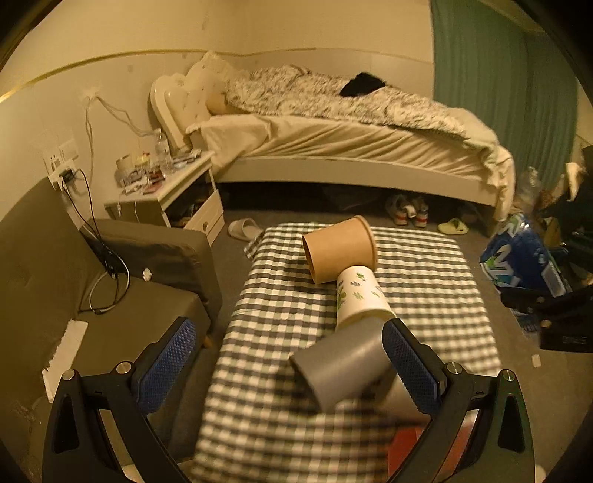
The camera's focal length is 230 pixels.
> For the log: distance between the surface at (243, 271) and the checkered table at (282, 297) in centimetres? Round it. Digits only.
76
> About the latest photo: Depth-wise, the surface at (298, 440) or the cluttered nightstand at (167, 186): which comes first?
surface at (298, 440)
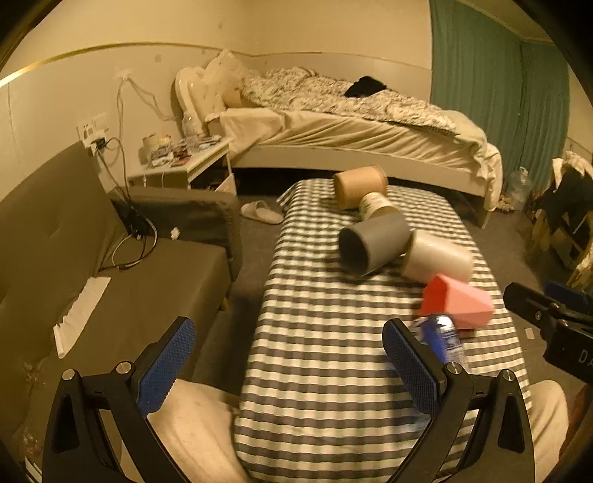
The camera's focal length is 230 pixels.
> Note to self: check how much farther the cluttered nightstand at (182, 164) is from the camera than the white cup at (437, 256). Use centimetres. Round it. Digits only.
57
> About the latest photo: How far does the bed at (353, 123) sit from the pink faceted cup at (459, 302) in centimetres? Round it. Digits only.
117
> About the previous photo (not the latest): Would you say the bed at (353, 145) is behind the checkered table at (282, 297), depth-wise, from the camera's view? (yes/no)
yes
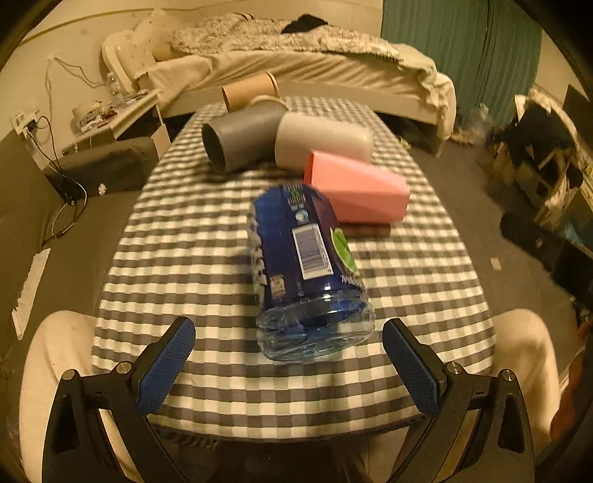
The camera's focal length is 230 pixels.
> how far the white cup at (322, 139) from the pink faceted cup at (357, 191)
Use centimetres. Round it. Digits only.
8
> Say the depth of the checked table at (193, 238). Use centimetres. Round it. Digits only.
21
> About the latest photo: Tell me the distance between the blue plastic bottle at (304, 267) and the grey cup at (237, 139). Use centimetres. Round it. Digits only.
18
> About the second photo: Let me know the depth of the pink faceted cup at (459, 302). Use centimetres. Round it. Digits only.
21
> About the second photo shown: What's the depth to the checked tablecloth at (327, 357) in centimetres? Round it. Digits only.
23
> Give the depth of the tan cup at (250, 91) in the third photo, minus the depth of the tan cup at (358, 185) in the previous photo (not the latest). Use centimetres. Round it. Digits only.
-9
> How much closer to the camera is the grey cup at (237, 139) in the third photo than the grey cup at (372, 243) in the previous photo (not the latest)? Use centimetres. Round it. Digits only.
5
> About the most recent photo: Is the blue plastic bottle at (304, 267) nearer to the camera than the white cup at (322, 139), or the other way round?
blue plastic bottle
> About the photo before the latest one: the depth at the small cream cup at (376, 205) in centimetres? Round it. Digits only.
34
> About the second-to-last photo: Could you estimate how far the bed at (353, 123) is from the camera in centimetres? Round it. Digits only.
107
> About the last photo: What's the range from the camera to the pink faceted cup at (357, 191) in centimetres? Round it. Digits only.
18
